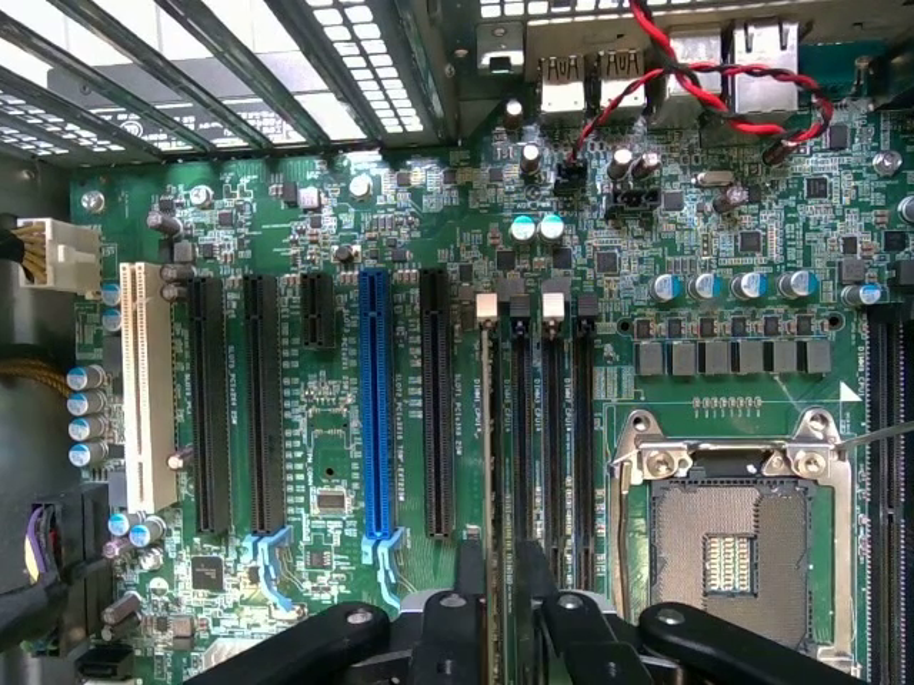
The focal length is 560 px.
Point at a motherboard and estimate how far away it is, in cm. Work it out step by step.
Pixel: (376, 360)
Opposite edges: (79, 405), (902, 388)
Size in the image = sqrt((902 - 79)**2 + (405 - 388)**2) = 823 px
Physical size ~ 27.7 cm
Distance = focal length * physical size / size in the image = 560 * 27.7 / 823 = 18.8 cm
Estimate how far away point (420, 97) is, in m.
0.155
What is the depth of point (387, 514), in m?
0.191
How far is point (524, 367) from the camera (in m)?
0.190
